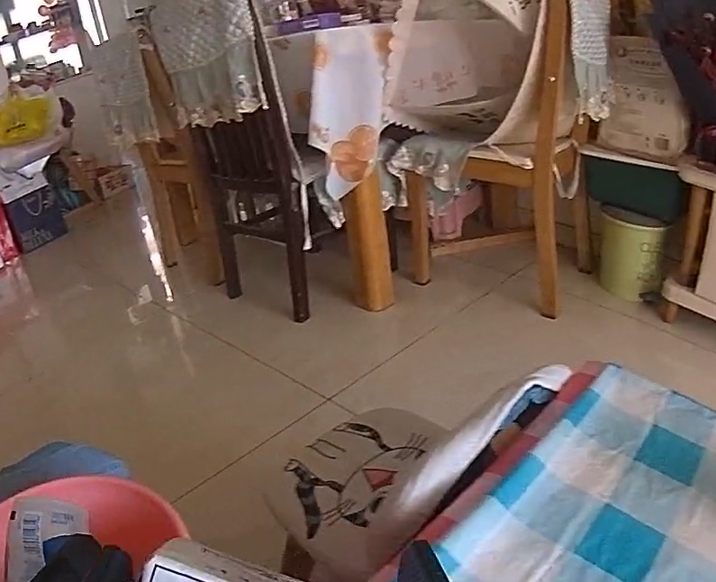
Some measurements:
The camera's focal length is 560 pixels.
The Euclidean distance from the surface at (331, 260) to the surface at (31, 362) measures 3.5 feet.
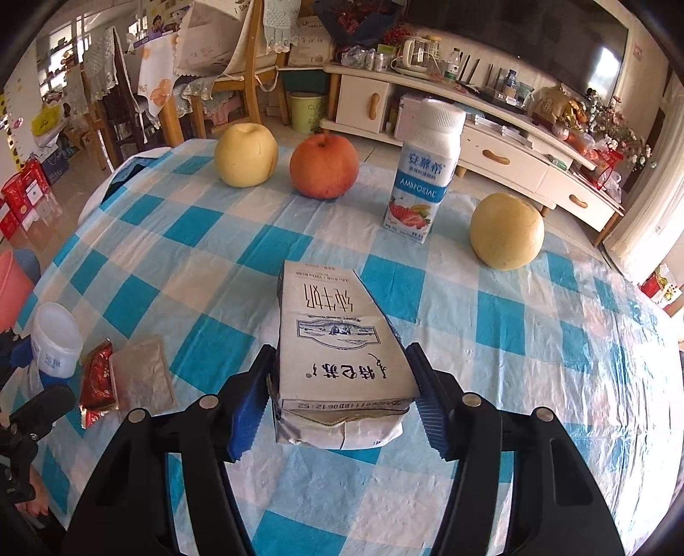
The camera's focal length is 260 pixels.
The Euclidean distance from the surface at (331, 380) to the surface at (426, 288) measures 0.5 feet.
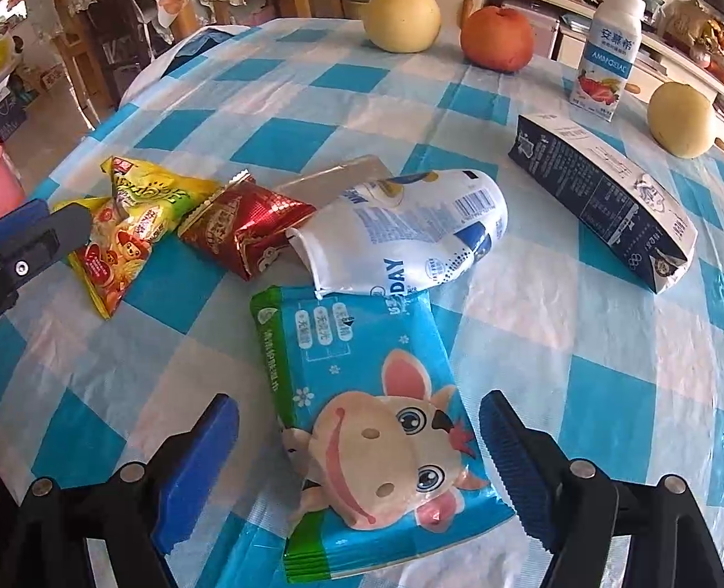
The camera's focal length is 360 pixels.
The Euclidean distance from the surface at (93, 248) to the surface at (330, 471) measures 0.5 feet.
